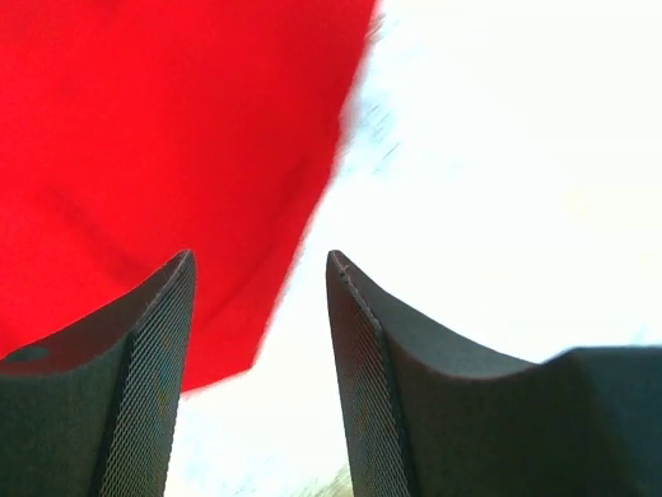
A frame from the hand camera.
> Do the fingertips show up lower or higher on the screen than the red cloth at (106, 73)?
lower
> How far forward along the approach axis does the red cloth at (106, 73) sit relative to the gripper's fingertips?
136 mm
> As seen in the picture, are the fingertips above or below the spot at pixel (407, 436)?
above
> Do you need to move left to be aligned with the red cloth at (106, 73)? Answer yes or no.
yes
